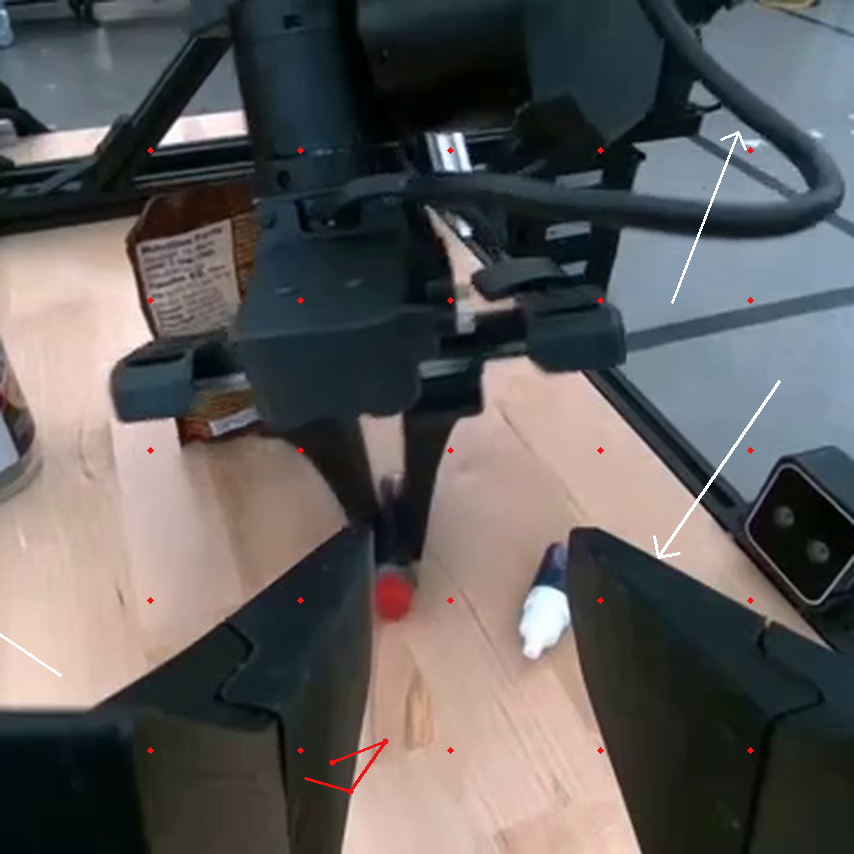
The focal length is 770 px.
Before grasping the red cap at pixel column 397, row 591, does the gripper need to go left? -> yes
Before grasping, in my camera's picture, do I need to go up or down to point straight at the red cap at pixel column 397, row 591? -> down
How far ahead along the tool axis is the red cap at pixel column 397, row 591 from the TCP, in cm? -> roughly 16.1 cm
